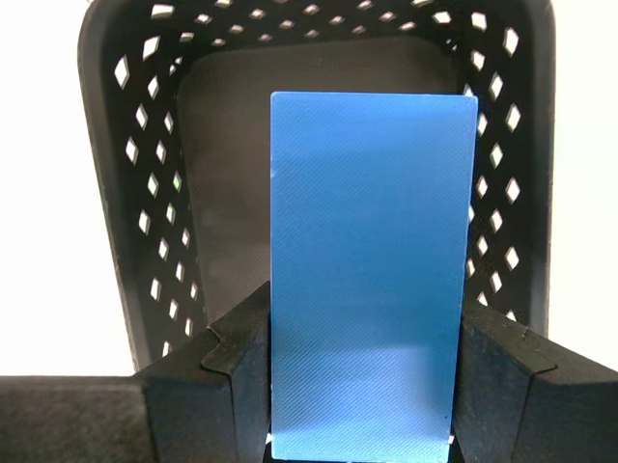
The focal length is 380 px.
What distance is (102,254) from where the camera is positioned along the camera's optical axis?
176 millimetres

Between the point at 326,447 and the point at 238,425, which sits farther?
the point at 326,447

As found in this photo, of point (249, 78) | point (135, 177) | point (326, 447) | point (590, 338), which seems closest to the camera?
point (326, 447)

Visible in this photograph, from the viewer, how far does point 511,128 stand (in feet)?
0.414

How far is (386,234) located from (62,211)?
16.2cm

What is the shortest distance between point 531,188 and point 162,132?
13.5 centimetres

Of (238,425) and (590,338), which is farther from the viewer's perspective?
(590,338)

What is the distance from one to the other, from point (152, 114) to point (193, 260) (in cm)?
6.4

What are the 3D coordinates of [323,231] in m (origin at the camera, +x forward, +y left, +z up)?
(0.077, -0.002, 0.001)

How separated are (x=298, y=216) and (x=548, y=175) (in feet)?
0.282

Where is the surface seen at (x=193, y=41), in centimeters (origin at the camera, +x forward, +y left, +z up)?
(14.5, 4.7, 7.4)

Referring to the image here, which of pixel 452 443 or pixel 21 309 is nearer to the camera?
pixel 452 443

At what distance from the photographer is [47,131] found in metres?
0.165

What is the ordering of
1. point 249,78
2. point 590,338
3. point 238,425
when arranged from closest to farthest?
point 238,425 < point 249,78 < point 590,338

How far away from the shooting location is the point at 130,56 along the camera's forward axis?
0.122 m

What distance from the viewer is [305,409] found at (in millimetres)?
83

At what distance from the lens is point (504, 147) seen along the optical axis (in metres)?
0.131

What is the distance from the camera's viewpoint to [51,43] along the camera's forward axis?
158mm

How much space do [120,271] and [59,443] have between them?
91 millimetres

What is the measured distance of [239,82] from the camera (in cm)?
16.2

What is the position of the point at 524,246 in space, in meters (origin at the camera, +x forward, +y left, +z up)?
(0.125, -0.069, -0.004)

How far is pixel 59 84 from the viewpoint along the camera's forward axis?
0.161 metres

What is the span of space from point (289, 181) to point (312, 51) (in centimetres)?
10.8
